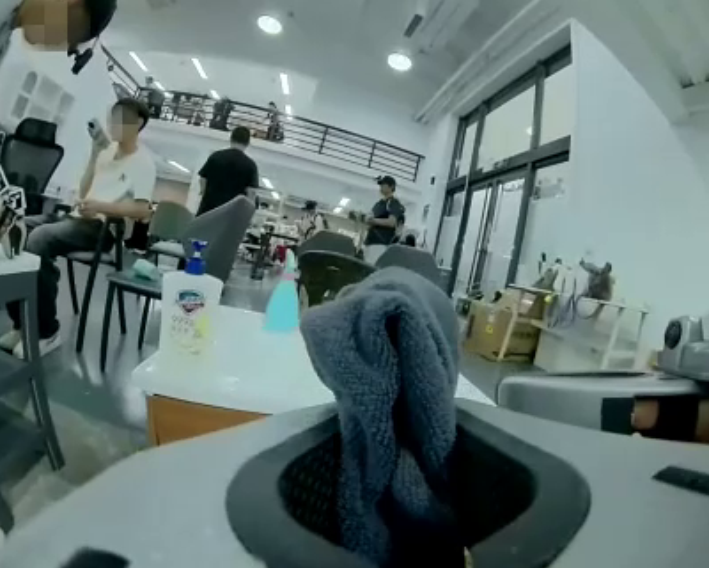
> The spot at x=559, y=61 — depth?
7.9 feet
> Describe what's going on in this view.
A dark grey-blue towel is held up close to the camera, with a white table behind it carrying a pump bottle and a teal spray bottle. Several people are sitting or standing around a large white room with chairs, and a railed upper level runs along the back. Tall dark-framed windows and some cardboard boxes are on the right.
> What depth does the camera see the point near x=197, y=419 at?
1.2 feet
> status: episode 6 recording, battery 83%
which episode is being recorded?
Episode 6 is being recorded.
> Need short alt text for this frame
Bunched dark towel in a busy workspace
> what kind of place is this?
Open indoor workspace with a mezzanine
> depth from camera for the spot at x=507, y=293
8.5 feet
